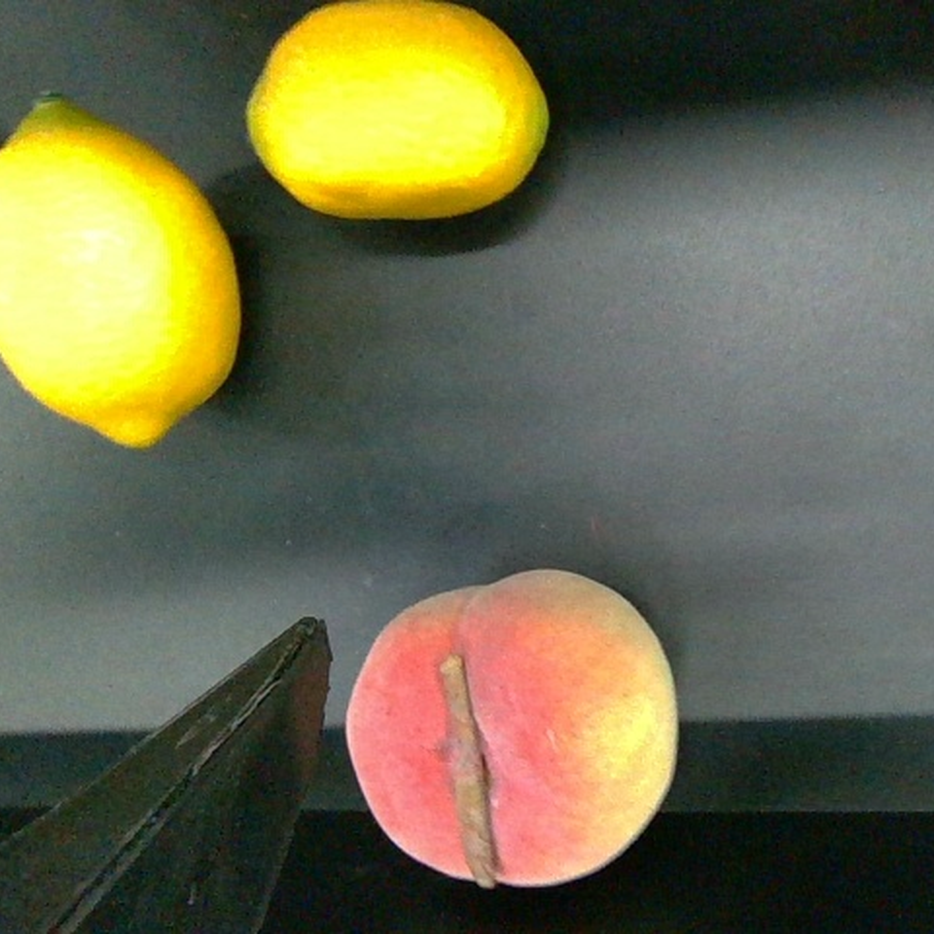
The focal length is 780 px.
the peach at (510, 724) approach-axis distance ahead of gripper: 4.5 centimetres.
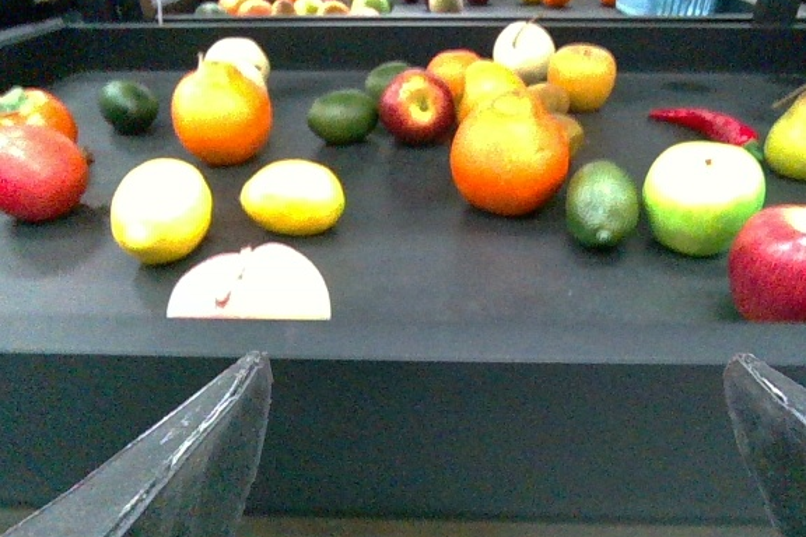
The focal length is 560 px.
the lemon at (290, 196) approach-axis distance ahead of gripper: 31.4 centimetres.
